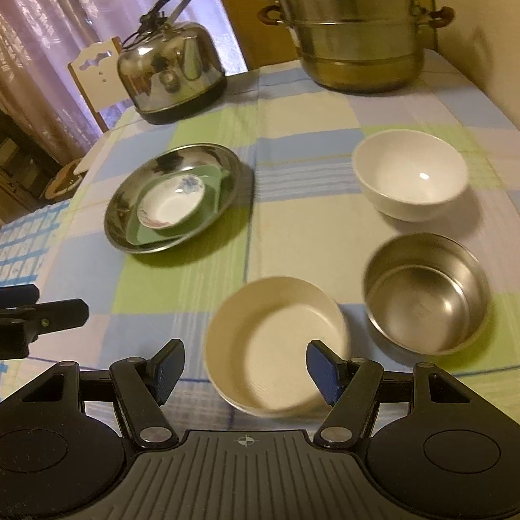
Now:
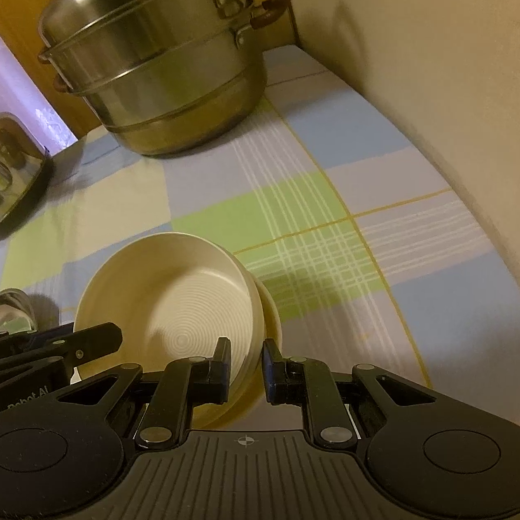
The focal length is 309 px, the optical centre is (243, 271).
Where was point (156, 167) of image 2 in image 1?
[340, 97]
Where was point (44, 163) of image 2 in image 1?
[221, 77]
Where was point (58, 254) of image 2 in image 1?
[246, 134]
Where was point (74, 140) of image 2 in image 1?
[245, 70]
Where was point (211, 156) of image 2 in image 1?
[384, 100]
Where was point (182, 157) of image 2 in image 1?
[361, 96]
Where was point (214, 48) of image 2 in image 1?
[403, 30]
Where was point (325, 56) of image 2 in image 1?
[458, 63]
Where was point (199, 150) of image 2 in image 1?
[374, 95]
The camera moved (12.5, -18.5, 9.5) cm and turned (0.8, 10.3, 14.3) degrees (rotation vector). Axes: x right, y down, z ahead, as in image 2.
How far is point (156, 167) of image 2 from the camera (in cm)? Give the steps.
Same point in image 1: (340, 97)
Lens distortion: too large to triangulate
Depth by eye ≈ 39.6 cm
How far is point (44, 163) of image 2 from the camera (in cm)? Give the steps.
Same point in image 1: (221, 77)
Lens distortion: too large to triangulate
Depth by eye ≈ 47.4 cm
